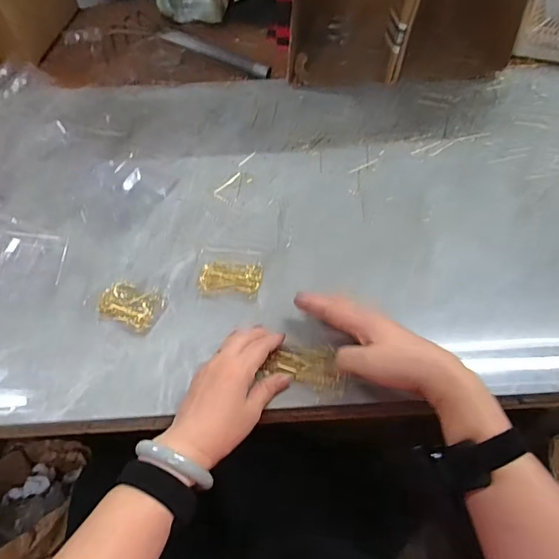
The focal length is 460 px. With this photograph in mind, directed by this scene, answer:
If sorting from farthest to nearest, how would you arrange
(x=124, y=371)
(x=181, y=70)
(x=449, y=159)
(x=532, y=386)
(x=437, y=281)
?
(x=181, y=70)
(x=449, y=159)
(x=437, y=281)
(x=124, y=371)
(x=532, y=386)

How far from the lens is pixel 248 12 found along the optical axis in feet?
3.416

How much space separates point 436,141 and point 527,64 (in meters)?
0.324

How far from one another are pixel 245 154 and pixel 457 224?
1.031ft

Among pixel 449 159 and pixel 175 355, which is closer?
pixel 175 355

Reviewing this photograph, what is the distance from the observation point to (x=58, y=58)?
3.056 feet

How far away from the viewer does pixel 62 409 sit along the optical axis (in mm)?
435

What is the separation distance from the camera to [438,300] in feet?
1.646

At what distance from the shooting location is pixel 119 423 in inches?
16.97

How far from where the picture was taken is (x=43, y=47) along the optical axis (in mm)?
927

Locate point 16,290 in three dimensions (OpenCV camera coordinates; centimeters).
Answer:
(-29.3, 1.5, 52.4)

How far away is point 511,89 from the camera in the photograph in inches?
31.47

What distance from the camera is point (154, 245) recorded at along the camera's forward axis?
579 mm

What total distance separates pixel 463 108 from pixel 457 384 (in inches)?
22.05

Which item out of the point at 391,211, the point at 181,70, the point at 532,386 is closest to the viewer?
the point at 532,386

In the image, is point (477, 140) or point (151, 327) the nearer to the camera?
point (151, 327)

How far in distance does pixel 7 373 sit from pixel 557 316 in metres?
0.566

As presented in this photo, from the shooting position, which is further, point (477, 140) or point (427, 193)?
point (477, 140)

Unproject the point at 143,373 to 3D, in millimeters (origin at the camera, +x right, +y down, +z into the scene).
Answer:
(-135, 96, 457)

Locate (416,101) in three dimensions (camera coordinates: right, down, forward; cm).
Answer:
(22.3, -28.3, 77.7)

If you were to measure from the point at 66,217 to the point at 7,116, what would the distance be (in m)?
0.245

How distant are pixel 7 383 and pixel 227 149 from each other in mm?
427

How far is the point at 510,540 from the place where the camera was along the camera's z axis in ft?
1.020
